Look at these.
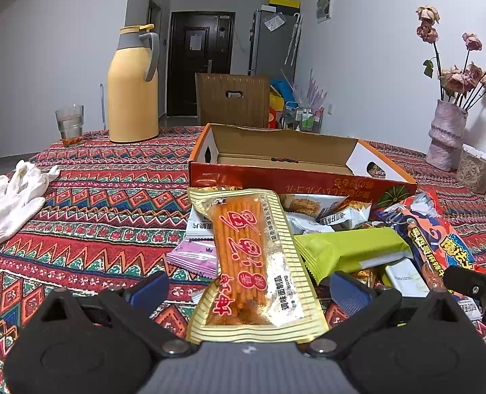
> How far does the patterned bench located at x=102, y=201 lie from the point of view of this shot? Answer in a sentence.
It's 32.8 centimetres away.
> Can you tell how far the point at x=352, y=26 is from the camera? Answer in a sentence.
It's about 141.5 centimetres away.
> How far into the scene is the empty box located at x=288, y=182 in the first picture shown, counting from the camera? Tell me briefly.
30.0 centimetres, roughly.
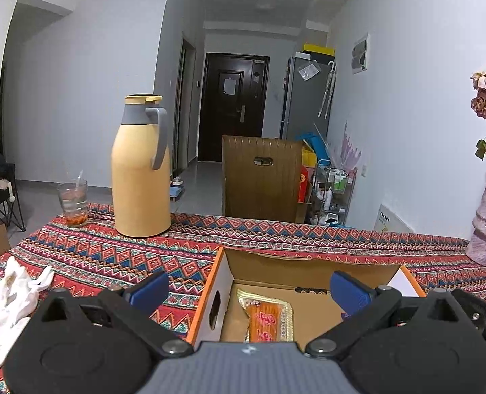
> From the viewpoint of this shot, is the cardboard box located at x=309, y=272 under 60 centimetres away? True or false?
true
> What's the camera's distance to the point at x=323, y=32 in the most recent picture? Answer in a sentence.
Its depth is about 300.5 centimetres.
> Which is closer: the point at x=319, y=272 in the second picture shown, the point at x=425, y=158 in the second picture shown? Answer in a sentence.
The point at x=319, y=272 in the second picture shown is the nearer one.
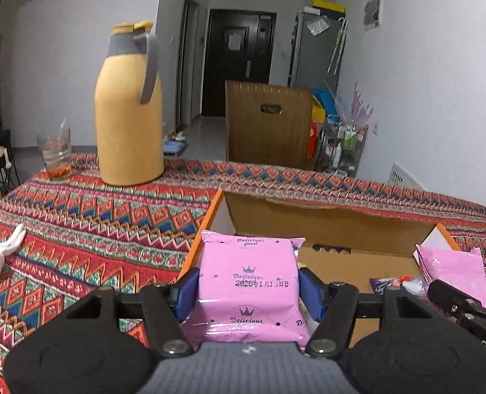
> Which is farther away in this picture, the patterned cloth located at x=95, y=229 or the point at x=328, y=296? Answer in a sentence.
The patterned cloth located at x=95, y=229 is further away.
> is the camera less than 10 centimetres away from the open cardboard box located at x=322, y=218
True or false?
false
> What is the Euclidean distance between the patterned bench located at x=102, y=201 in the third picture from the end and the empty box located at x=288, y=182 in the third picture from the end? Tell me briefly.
Somewhere around 26.2 centimetres.
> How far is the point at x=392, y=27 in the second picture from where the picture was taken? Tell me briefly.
126.8 centimetres or so.
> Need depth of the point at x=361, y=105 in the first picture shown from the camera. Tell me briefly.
Roughly 144.9 centimetres.
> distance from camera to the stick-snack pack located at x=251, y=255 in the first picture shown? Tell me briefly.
19.4 centimetres from the camera.
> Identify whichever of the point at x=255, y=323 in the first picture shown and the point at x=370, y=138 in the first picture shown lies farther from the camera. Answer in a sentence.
The point at x=370, y=138 in the first picture shown, it's more distant.
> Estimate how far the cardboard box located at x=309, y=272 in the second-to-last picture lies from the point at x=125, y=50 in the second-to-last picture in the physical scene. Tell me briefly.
Looks like 288.5 centimetres.
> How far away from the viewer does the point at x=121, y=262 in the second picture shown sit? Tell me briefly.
Somewhere near 43.1 centimetres.
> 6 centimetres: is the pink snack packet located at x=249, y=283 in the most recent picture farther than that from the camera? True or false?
true
